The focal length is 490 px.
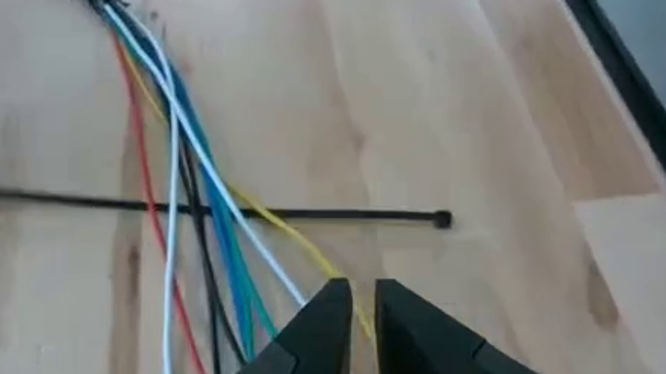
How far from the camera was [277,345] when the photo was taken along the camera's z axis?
0.071 m

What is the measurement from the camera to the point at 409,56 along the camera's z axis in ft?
0.854

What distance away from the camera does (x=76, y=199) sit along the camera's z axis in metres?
0.192

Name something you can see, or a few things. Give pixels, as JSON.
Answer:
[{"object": "thin black zip tie", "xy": [280, 212]}, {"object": "cables", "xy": [182, 167]}]

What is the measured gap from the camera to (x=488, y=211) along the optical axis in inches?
8.51

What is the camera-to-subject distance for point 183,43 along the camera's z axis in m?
0.244

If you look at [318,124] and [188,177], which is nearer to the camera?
[188,177]

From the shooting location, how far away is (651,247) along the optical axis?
217 millimetres

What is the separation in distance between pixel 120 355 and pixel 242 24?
172 mm

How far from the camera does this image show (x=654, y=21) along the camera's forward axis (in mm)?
1663

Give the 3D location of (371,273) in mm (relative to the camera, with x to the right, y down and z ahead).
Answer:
(15, 34, 193)

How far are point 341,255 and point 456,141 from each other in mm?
83

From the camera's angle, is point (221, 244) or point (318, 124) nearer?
point (221, 244)

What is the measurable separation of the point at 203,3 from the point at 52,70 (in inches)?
3.28

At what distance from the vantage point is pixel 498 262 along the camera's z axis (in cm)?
20.3

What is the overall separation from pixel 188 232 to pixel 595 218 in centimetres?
17.7

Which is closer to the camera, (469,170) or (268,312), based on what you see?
(268,312)

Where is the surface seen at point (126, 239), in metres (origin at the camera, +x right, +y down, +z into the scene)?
(-0.080, 0.021, 0.186)
